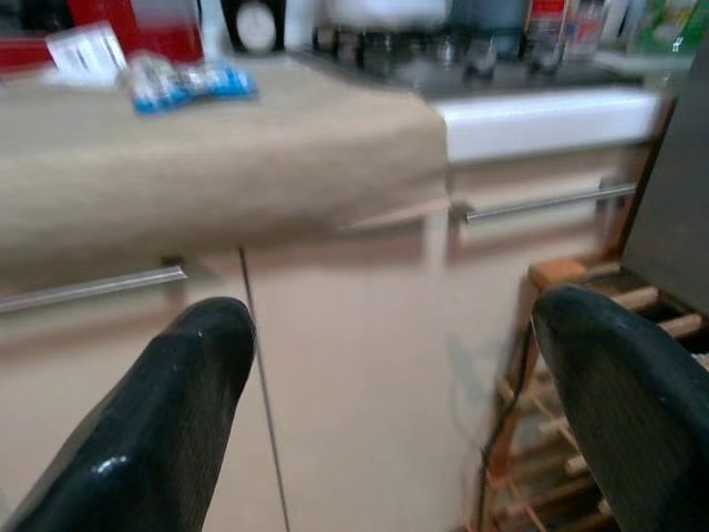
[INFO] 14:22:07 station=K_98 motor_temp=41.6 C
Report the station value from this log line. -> K_98
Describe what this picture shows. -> A blurry view of a kitchen with cream cabinets, a counter draped in brown covering, a stovetop, and a wooden rack at the right, with two black gripper fingers in front.
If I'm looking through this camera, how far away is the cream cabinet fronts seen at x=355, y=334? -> 44.4 centimetres from the camera.
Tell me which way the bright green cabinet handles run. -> The cabinet handles are silver metal rather than bright green, and they run roughly horizontally.
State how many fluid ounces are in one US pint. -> One US pint contains 16 US fluid ounces.
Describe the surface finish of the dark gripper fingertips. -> They have a smooth, glossy black outer surface that catches the light.
